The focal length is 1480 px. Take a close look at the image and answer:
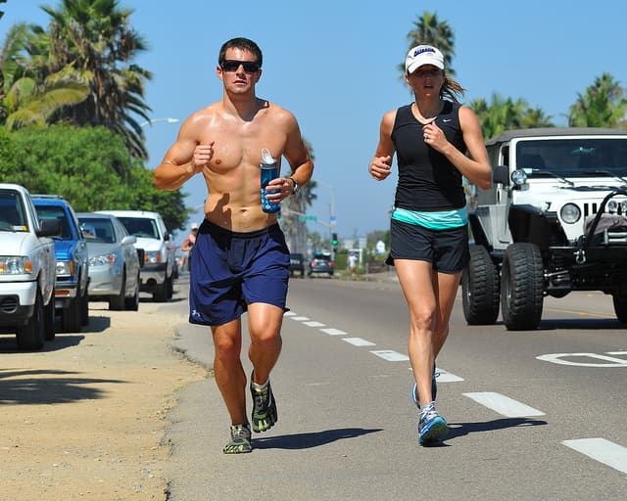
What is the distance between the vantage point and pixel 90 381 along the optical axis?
39.9ft

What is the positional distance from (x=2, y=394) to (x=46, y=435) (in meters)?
2.47

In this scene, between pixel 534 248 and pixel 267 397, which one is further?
pixel 534 248

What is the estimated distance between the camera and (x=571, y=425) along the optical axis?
8445 millimetres

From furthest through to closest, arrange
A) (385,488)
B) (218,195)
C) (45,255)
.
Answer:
1. (45,255)
2. (218,195)
3. (385,488)

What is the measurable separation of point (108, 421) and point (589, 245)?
825cm

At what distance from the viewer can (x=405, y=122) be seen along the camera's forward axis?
27.3 feet

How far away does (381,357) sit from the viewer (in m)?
14.1

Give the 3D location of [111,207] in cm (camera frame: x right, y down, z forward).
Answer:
(-755, -159, 5516)

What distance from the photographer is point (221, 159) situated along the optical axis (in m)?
7.72

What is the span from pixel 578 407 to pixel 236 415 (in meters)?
2.58

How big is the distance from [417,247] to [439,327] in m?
0.49

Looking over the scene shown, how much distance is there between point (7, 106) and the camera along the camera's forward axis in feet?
180

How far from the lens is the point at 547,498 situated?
611 centimetres

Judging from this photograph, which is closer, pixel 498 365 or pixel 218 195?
pixel 218 195

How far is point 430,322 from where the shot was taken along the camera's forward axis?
8.16 metres

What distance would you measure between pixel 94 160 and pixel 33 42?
1155 centimetres

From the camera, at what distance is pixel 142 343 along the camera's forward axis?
56.1 feet

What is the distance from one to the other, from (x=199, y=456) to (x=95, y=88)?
5477 cm

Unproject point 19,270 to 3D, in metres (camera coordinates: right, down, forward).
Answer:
(-2.91, 0.20, 14.60)

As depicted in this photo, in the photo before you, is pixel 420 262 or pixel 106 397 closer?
pixel 420 262

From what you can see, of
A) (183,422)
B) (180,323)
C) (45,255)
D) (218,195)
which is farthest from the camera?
(180,323)

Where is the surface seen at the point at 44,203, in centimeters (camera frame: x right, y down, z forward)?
(-360, -64, 1978)
